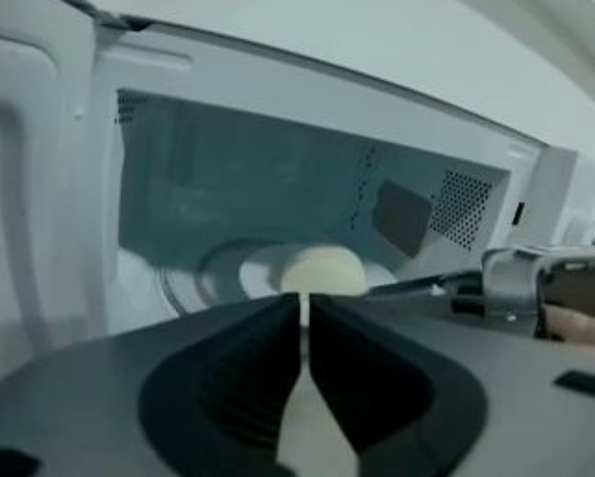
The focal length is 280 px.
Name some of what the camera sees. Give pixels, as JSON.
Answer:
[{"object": "bun", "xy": [321, 273]}]

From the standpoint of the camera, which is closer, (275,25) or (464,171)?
(464,171)

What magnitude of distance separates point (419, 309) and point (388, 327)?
105 millimetres

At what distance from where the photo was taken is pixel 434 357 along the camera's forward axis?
0.07 m

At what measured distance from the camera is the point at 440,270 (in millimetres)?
270

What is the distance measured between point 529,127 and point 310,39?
0.67m

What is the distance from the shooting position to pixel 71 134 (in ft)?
0.29

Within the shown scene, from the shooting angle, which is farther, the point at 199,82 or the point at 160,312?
the point at 160,312

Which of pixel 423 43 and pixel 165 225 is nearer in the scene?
pixel 165 225

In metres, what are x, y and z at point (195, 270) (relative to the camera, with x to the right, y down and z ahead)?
(-0.107, 0.036, 0.296)

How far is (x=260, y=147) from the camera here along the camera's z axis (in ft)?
1.25

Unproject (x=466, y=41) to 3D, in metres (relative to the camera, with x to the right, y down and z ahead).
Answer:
(0.373, -0.405, 0.443)

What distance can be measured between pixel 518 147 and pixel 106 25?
282mm

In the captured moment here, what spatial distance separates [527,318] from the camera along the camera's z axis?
119mm

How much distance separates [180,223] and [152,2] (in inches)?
13.40

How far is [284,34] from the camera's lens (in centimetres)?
36.9

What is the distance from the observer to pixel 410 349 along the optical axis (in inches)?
2.84

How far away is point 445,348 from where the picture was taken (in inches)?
2.77
